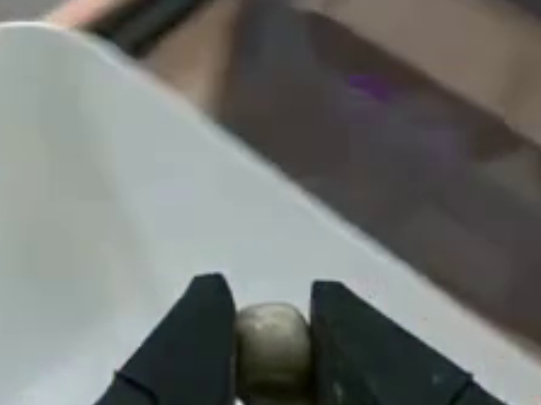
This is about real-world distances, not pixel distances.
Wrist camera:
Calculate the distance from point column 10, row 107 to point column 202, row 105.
approx 127 mm
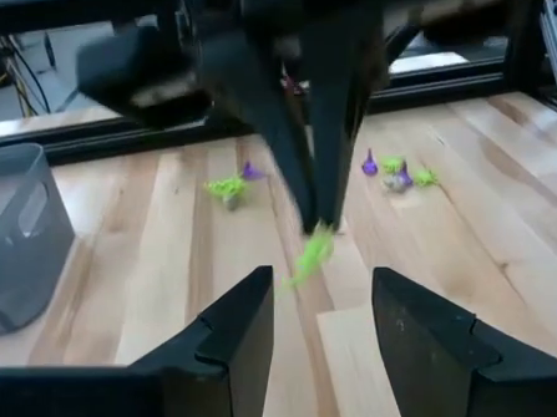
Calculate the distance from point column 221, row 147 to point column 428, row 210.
approx 245 mm
